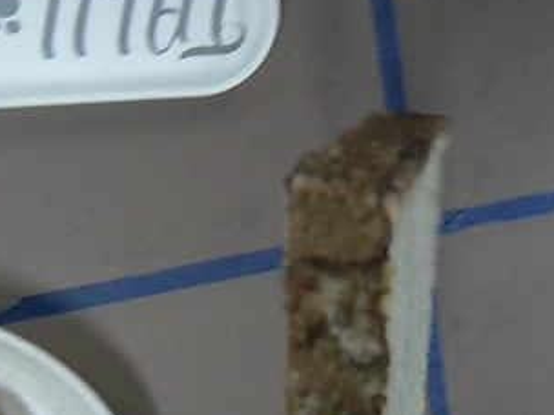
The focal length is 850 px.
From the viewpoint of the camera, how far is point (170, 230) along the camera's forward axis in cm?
35.7

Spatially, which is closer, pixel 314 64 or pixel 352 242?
pixel 352 242

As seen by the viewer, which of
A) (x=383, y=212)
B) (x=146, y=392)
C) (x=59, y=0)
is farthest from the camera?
(x=146, y=392)

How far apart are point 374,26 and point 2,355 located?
205 millimetres

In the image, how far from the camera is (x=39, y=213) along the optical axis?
1.132 ft

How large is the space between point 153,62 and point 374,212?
0.242 meters

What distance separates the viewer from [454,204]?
383mm

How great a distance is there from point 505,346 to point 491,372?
0.014 m

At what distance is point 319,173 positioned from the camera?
0.129 meters

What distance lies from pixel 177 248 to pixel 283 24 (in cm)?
10.3

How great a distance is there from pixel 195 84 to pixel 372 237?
0.239 m

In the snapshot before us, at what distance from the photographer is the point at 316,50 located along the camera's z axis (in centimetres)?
36.3

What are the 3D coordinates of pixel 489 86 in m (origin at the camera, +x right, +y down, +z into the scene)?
(0.093, -0.053, 0.381)

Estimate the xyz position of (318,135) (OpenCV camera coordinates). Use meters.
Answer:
(0.017, -0.030, 0.367)

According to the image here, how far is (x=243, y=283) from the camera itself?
0.366 m

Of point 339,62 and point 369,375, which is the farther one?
point 339,62

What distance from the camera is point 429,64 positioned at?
375 mm

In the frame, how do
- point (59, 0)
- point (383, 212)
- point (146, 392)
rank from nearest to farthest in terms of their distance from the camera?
point (383, 212)
point (59, 0)
point (146, 392)

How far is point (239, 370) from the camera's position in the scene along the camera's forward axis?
369 mm

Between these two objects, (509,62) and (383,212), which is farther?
(509,62)

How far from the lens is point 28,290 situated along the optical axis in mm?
347

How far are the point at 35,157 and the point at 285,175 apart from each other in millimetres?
101

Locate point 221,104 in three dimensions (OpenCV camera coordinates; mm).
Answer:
(-23, -42, 357)
